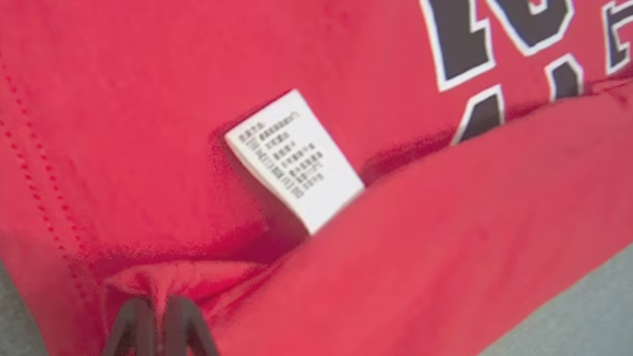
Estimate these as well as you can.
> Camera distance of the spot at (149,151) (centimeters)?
Close to 12.3 cm.
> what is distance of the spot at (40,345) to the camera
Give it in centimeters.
It's 10.8 cm away.
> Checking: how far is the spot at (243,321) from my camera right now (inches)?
I'd say 5.3 in.
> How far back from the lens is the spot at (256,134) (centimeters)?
About 14.0 cm.
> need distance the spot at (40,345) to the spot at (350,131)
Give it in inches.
Approximately 4.1 in.
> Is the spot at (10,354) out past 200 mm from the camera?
no
